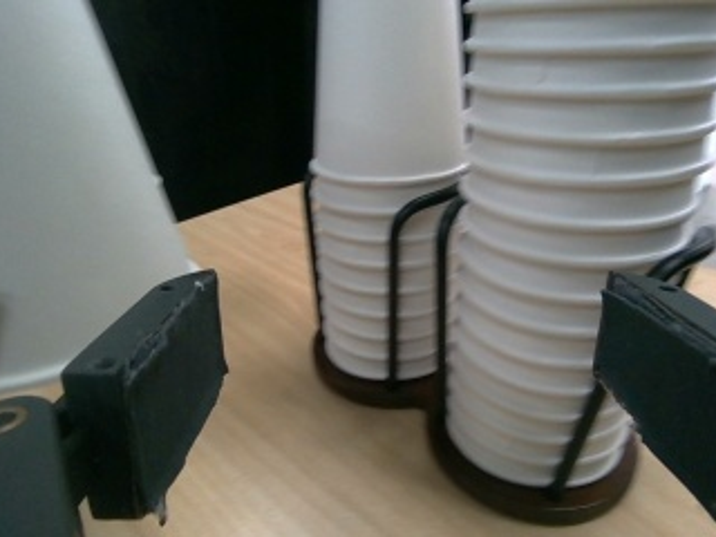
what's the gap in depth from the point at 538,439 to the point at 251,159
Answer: About 116.3 centimeters.
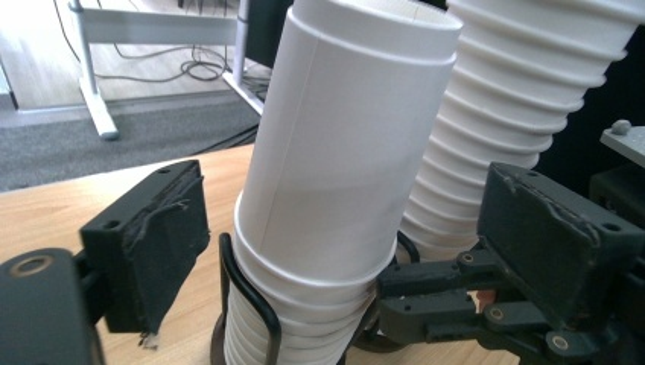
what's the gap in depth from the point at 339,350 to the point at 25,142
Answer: About 101.4 centimeters.
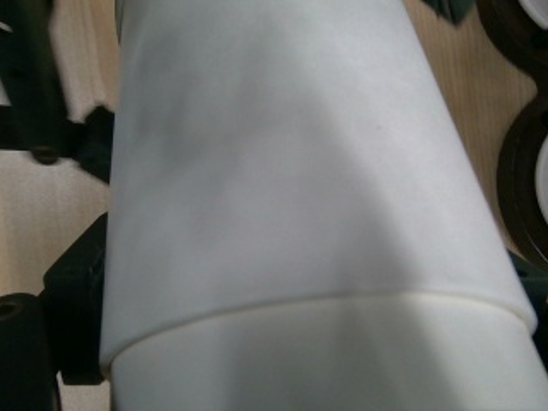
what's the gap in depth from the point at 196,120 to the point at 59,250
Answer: About 10.4 centimeters.
